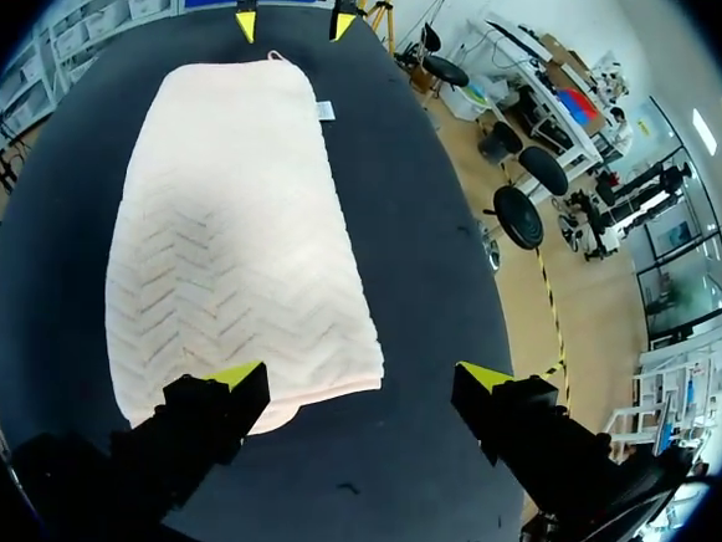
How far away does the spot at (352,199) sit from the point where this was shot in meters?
0.235
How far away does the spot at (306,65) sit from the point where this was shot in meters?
0.296
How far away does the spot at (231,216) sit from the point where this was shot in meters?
0.173
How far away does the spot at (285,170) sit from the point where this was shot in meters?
0.203
